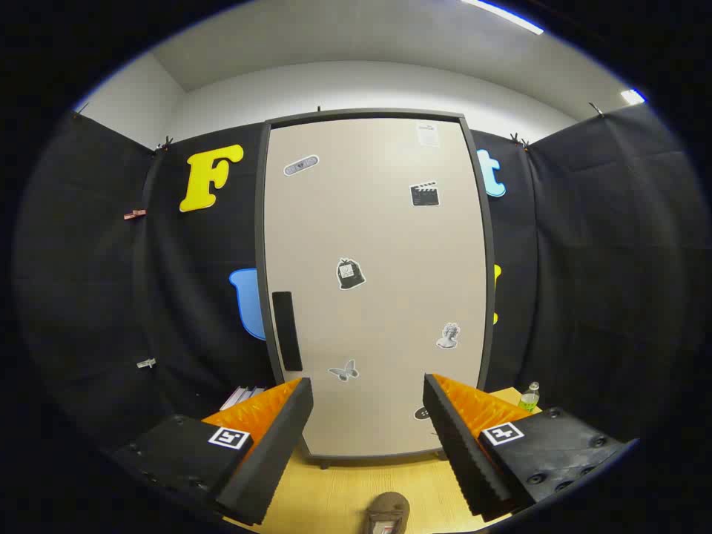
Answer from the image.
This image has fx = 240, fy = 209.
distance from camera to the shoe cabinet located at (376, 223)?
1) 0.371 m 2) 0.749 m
1)
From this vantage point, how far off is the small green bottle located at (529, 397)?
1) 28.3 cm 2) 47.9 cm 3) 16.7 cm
2)
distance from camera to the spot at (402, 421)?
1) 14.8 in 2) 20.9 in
1)
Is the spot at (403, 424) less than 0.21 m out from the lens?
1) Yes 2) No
2)
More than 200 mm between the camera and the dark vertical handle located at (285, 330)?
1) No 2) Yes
2)
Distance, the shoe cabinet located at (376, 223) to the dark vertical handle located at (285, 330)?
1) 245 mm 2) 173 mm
1)
